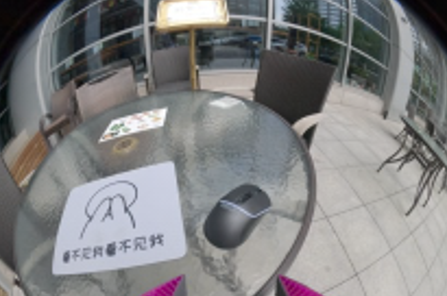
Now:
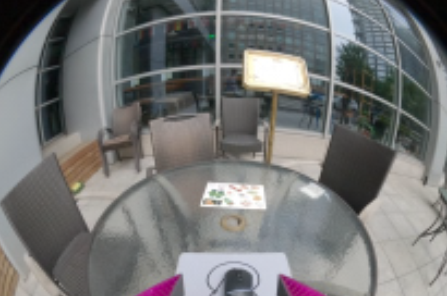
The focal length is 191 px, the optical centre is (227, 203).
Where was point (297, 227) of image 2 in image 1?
[197, 135]
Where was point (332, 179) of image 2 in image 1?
[265, 100]
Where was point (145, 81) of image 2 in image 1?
[79, 59]
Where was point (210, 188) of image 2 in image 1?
[112, 124]
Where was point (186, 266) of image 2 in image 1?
[72, 200]
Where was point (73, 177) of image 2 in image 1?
[25, 173]
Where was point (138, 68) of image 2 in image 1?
[72, 50]
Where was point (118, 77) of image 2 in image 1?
[54, 64]
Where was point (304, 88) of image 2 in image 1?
[222, 19]
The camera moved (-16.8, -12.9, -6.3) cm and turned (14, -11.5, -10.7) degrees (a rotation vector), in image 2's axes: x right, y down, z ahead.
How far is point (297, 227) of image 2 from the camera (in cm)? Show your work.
In image 1: (197, 135)
Lens distortion: too large to triangulate
Estimated depth ≈ 53.9 cm
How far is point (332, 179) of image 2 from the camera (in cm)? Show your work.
In image 1: (265, 100)
Lens distortion: too large to triangulate
Estimated depth ≈ 122.3 cm
